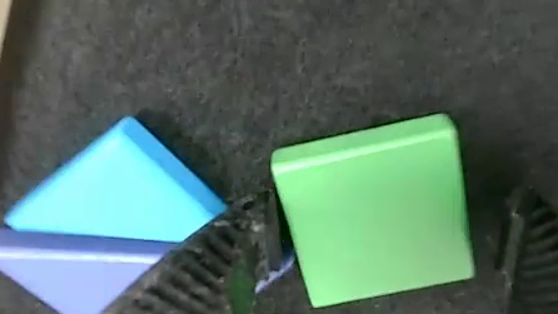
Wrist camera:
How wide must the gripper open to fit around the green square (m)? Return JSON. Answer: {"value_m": 0.035}
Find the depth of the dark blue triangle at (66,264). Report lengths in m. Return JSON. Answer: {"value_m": 0.114}
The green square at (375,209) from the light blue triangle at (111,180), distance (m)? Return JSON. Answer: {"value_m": 0.051}
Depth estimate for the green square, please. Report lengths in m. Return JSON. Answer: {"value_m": 0.111}
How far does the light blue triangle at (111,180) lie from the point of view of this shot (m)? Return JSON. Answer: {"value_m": 0.109}
